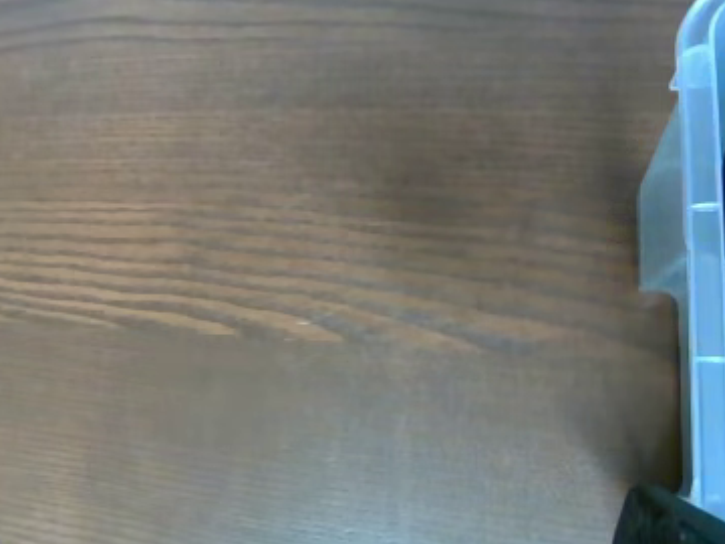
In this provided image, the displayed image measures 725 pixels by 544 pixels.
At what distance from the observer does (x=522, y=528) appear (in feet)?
1.092

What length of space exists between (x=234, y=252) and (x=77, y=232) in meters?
0.111

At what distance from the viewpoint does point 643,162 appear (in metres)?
0.371

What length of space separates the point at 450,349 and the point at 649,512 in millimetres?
270

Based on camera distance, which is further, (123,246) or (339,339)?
(123,246)

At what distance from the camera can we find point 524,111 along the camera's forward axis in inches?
15.24

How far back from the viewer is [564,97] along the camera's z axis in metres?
0.386

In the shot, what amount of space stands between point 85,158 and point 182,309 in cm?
13.0

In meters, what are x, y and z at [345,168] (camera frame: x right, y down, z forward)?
(-0.011, -0.062, 0.394)

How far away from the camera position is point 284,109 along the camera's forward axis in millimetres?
409

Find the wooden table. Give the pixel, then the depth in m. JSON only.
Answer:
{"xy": [143, 230], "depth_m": 0.403}

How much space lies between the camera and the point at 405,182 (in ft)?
1.268

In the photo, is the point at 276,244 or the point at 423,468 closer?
the point at 423,468

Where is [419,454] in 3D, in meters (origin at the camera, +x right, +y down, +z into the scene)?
(0.029, 0.096, 0.348)

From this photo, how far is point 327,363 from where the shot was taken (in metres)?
0.367

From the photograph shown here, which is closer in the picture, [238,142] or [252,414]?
[252,414]

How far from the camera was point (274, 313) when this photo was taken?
1.240 ft

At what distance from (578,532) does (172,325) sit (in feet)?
0.810
